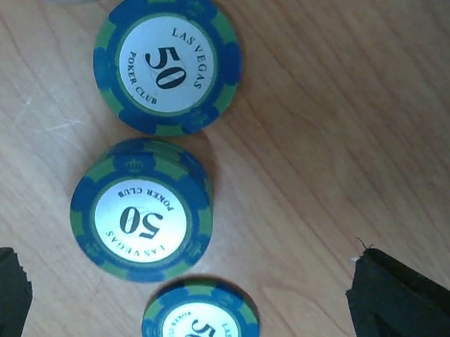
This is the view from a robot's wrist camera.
For the fingertips to be even with the such chip located at (140, 215), the arm must advance 1 cm.
From the current fingertip position, the blue-green chip located at (200, 321) is reached by moving 0 cm right, 4 cm down and 1 cm forward.
The side of the gripper that the such chip located at (140, 215) is on is the left.
